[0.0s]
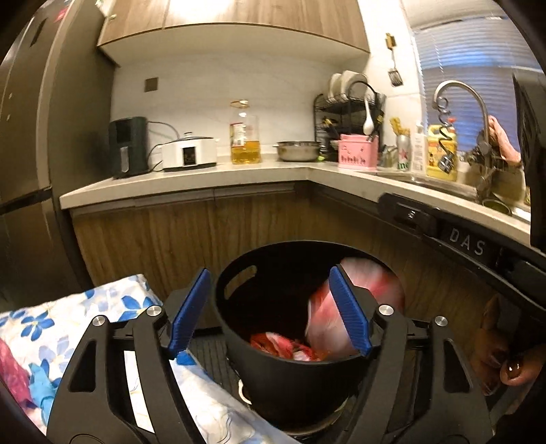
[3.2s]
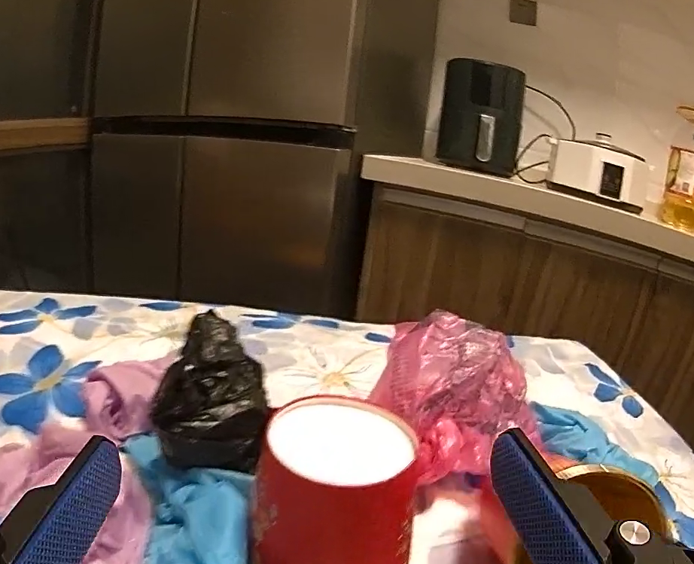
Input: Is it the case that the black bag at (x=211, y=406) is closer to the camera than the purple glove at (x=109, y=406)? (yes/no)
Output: Yes.
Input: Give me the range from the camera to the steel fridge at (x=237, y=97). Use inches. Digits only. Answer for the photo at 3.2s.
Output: 33.5
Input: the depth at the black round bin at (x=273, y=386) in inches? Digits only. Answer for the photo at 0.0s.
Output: 5.9
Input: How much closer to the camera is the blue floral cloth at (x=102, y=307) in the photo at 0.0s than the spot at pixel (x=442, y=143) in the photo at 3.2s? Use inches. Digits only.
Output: 36.7
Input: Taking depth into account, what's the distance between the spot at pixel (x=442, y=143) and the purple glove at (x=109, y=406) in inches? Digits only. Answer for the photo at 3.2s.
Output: 44.3
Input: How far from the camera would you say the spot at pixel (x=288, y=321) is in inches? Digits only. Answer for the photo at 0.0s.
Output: 13.6
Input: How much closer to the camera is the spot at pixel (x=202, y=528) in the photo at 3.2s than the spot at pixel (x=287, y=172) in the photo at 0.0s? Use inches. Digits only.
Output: 22.6
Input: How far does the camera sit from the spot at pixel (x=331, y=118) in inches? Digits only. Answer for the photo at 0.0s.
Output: 46.1
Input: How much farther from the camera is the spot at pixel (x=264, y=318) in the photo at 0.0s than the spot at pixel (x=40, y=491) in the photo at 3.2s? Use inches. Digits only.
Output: 10.0
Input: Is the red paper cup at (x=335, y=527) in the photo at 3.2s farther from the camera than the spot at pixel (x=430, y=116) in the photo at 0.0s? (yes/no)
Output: No.
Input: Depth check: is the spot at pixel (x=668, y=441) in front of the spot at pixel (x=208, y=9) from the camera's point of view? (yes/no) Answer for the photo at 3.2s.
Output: Yes.
